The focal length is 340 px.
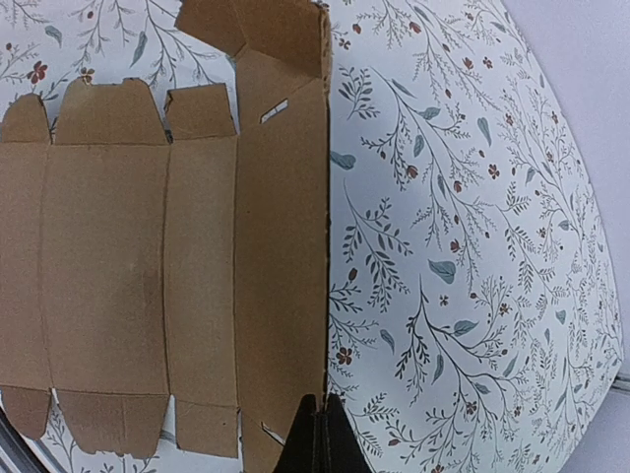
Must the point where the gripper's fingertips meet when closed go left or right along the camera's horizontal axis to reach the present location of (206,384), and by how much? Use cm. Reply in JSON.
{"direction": "left", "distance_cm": 7.4}

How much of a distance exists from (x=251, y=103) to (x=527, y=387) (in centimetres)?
40.8

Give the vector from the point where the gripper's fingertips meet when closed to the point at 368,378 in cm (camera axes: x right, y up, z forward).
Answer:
(4.0, -6.2, 15.5)

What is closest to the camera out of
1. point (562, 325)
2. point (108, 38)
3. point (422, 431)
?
point (108, 38)

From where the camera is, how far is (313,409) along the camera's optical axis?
0.081 m

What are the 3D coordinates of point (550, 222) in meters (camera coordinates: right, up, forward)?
(0.289, 0.015, 0.345)

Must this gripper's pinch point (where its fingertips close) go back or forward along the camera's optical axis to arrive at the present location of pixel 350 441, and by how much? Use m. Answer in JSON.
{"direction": "back", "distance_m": 0.027}

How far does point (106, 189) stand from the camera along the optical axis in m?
0.188

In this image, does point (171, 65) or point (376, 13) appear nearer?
point (171, 65)

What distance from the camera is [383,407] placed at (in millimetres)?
250

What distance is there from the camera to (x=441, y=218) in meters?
0.282

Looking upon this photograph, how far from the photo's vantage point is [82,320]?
176mm

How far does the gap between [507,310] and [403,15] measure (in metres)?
0.328

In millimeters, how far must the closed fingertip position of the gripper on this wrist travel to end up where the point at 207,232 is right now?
145

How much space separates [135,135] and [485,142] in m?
0.321

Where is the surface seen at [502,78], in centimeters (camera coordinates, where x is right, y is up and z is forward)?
(22.8, 19.1, 33.8)

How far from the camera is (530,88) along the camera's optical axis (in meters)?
0.359

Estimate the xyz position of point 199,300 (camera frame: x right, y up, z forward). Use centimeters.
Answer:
(-7.5, -4.2, 20.3)

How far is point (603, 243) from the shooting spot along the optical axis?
405 millimetres

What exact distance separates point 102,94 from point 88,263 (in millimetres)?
110

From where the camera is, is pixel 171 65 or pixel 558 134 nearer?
pixel 171 65

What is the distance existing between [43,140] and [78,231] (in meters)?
0.071

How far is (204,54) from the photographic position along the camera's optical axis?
8.78 inches

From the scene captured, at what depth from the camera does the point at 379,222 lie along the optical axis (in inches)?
10.26

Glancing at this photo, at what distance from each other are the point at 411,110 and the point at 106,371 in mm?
318

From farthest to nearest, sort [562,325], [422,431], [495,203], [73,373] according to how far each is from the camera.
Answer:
1. [562,325]
2. [495,203]
3. [422,431]
4. [73,373]

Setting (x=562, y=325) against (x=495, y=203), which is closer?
(x=495, y=203)
